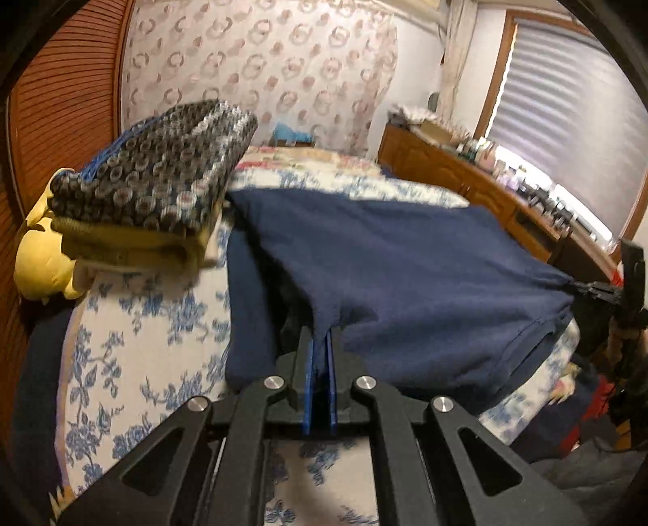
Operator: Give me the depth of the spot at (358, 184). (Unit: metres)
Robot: Approximately 0.433 metres.
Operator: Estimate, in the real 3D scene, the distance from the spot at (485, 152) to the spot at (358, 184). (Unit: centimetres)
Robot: Somewhere around 162.6 centimetres.
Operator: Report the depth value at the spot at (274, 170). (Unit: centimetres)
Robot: It's roughly 40.6 centimetres from the lens.
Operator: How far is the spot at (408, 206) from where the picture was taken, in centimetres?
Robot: 35.9 centimetres.
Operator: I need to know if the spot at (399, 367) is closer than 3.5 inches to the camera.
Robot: no
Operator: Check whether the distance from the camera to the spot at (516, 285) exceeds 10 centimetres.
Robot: yes
